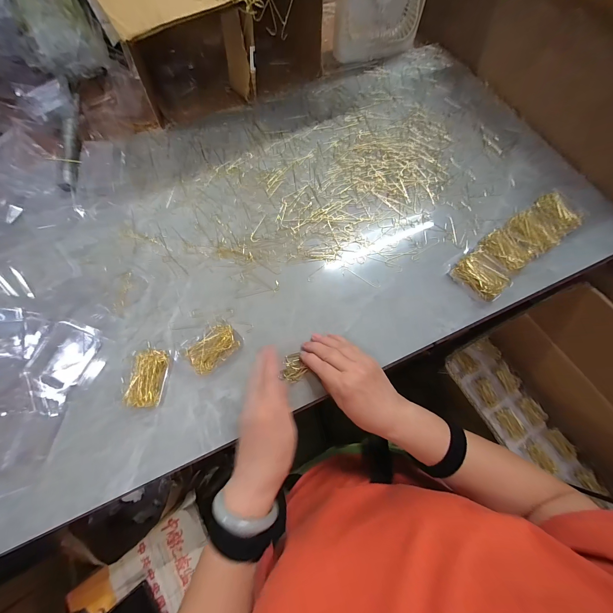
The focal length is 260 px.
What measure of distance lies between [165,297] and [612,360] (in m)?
0.82

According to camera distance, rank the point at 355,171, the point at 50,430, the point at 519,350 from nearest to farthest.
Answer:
the point at 50,430 < the point at 355,171 < the point at 519,350

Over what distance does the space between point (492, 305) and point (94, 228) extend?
639mm

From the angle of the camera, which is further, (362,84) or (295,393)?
(362,84)

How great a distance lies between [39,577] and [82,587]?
8.4 cm

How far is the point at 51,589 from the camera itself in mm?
512

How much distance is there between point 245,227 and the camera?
0.45 meters

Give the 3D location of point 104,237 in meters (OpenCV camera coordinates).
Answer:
(-0.335, -0.114, 0.437)

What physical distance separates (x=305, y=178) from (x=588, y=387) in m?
0.75

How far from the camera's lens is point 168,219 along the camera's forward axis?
45.7cm

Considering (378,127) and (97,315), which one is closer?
(97,315)

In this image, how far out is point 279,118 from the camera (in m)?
0.54

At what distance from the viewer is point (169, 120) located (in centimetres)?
53.9

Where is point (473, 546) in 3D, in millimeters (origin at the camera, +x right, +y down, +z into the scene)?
(130, 187, 206)

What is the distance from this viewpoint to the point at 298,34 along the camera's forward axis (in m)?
0.56

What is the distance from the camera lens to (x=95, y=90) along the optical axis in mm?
578

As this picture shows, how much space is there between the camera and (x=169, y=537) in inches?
20.56

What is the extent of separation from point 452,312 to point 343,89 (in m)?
0.53

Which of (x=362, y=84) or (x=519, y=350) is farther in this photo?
(x=519, y=350)

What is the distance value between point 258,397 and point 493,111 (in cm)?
72.2

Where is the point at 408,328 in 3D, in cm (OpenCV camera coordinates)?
(14.9, 3.2, 38.6)

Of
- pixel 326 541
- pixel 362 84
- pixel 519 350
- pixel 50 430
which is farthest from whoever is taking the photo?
pixel 519 350

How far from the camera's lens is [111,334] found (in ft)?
1.26
